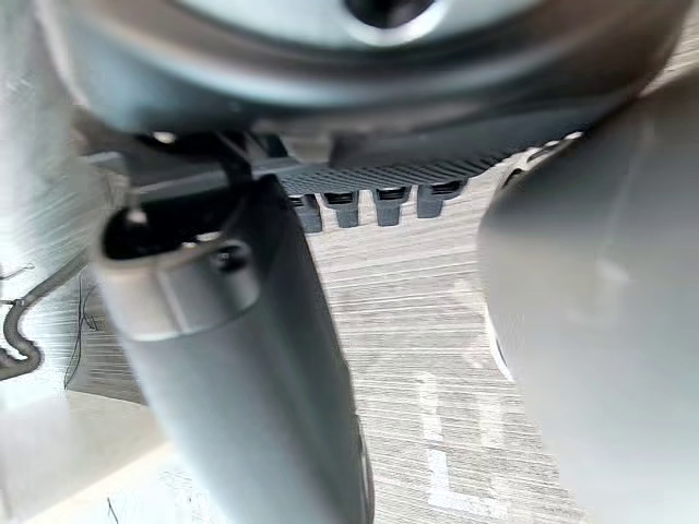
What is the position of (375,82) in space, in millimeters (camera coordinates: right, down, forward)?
(3, -26, 45)

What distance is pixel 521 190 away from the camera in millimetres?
99

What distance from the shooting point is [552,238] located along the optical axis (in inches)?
3.45

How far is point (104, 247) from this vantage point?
4.9 cm

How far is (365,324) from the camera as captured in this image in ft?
2.28

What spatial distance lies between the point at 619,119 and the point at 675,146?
1.2cm

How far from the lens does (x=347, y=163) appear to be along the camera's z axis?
64 mm

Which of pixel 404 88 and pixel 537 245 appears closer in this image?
pixel 404 88

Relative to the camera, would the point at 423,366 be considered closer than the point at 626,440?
No

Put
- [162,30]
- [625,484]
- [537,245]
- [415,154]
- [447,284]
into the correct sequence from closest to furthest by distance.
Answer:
[162,30]
[415,154]
[537,245]
[625,484]
[447,284]

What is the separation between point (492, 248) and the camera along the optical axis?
11.4 cm

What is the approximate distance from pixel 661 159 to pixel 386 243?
58.0 centimetres

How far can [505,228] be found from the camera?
105 mm

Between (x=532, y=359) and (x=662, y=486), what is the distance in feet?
0.17

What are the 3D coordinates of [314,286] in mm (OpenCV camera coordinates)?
(-9, 3, 68)

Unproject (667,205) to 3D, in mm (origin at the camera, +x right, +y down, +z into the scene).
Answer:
(66, -14, 68)

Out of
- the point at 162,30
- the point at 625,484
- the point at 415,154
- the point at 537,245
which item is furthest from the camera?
the point at 625,484

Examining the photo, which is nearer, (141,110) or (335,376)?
(141,110)

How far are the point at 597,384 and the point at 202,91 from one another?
131 millimetres

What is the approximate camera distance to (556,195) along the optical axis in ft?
0.28

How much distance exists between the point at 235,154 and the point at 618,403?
0.423 feet

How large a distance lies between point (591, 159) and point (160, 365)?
9.9 cm

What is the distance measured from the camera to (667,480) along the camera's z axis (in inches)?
3.95
